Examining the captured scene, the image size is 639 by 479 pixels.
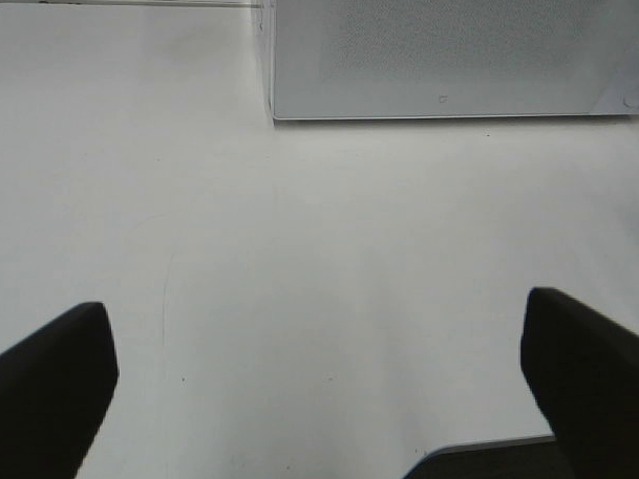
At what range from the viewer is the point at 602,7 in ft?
1.569

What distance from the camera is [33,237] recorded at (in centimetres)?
43.7

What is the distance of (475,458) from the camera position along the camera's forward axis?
0.358 meters

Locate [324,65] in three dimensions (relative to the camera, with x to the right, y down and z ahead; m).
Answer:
(0.005, -0.167, 0.490)

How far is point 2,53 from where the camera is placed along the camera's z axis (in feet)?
1.953

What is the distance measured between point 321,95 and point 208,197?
0.510 feet

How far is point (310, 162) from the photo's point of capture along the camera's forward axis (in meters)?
0.520

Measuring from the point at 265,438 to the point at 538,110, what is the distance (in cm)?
44.9

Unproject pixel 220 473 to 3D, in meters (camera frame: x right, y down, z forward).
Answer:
(-0.062, 0.147, 0.337)

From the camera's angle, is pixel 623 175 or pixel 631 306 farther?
pixel 623 175

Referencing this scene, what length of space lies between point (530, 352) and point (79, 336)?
0.098 m

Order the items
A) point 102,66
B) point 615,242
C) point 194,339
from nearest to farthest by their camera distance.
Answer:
point 194,339, point 615,242, point 102,66

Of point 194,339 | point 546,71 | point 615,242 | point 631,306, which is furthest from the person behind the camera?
point 546,71

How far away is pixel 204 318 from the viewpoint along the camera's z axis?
0.403m

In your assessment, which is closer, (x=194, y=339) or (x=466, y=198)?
(x=194, y=339)

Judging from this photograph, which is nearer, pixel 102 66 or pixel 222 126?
pixel 222 126

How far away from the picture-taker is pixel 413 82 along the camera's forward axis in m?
0.522

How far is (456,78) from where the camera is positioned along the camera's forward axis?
0.524 metres

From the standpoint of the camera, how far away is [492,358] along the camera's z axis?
1.318ft

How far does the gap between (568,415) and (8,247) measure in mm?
444

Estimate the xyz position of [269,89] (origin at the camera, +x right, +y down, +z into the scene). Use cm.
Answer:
(-5.1, -15.3, 52.3)

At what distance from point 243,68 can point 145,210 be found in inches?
9.55

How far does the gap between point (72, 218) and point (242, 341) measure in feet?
0.632
